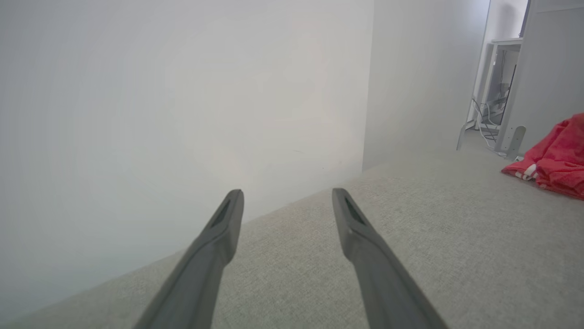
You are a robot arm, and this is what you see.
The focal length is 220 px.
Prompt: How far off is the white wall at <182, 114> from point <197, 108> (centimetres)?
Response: distance from point <197, 108> to the white wall at <182, 114> is roughly 2.6 cm

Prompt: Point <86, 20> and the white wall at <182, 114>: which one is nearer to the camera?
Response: In the depth comparison of point <86, 20> and the white wall at <182, 114>, the closer one is point <86, 20>.

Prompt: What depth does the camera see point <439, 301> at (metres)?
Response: Measured from the camera, point <439, 301> is 0.162 m away.

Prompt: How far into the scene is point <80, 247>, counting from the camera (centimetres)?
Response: Point <80, 247> is at a depth of 32.6 cm.

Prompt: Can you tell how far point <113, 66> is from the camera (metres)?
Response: The estimated depth of point <113, 66> from the camera is 0.287 m.

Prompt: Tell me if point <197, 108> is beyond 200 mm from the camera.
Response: Yes

